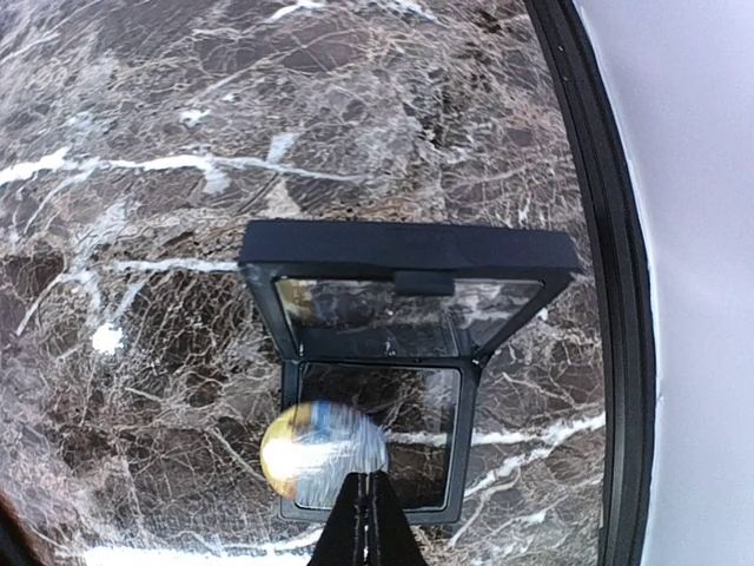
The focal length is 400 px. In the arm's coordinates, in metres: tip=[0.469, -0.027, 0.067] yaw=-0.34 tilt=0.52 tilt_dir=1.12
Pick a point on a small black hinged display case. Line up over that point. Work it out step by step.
Small black hinged display case: at (385, 315)
Going straight down, the gripper lands at: (361, 446)
Gap right in the image ~ 0.005 m
Gap up in the image ~ 0.044 m
Image right, in the arm's axes = (cos(yaw), sin(yaw)) = (cos(-0.34), sin(-0.34)) = (0.943, -0.333)
Image up, in the arm's axes = (-sin(yaw), cos(yaw)) = (0.333, 0.943)
Move = gap right * image right + gap up * image up = 0.005 * (0.943, -0.333) + 0.044 * (0.333, 0.943) = (0.019, 0.040) m
New position = tip + move = (0.469, -0.027) + (0.019, 0.040) = (0.488, 0.013) m
Distance to move = sqrt(0.019**2 + 0.040**2) = 0.044 m
Already lined up (within 0.02 m)? 0.044 >= 0.02, so no
